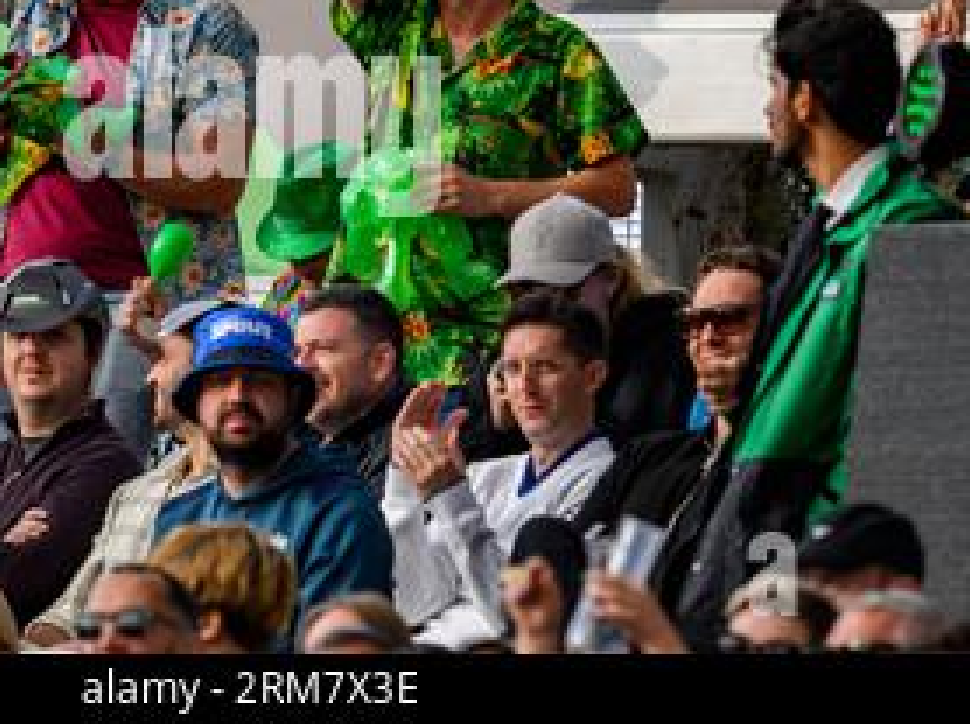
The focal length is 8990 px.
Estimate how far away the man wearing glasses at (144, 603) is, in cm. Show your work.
Edges: (77, 620), (197, 619)
Real size ≈ 20.2 cm
Size in pixels = √((197 − 77)² + (620 − 619)²) = 120 px
Depth = focal length × real size ÷ size in pixels = 8990 × 20.2 ÷ 120 = 1513.3 cm
